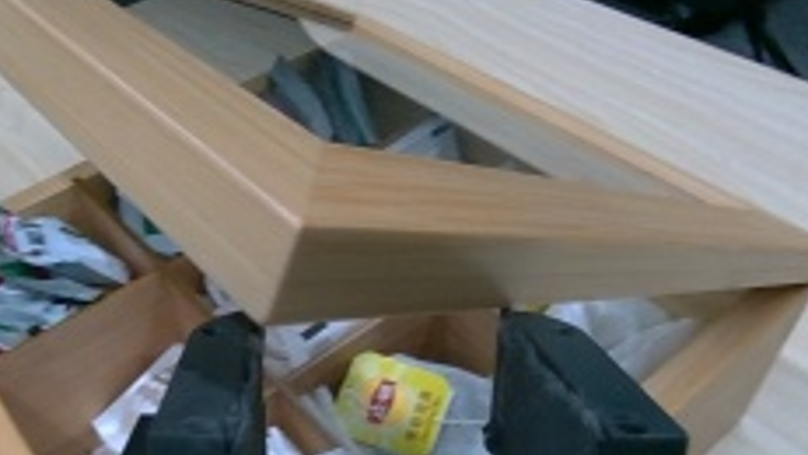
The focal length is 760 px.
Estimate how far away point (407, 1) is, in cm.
54.2
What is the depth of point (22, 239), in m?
0.27
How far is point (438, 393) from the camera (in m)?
0.23
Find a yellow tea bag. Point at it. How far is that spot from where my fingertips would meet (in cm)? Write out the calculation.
Where the fingertips would meet: at (373, 361), depth ~ 11.2 cm
Yellow tea bag: at (393, 397), depth ~ 23.2 cm
Ahead = object depth - fingertip depth = 23.2 - 11.2 = 12.0 cm
Right of the fingertips ~ 1.5 cm
Down from the fingertips ~ 1.8 cm
Distance = sqrt(ahead**2 + right**2 + down**2) = sqrt(12.0**2 + 1.5**2 + 1.8**2) = 12.2 cm
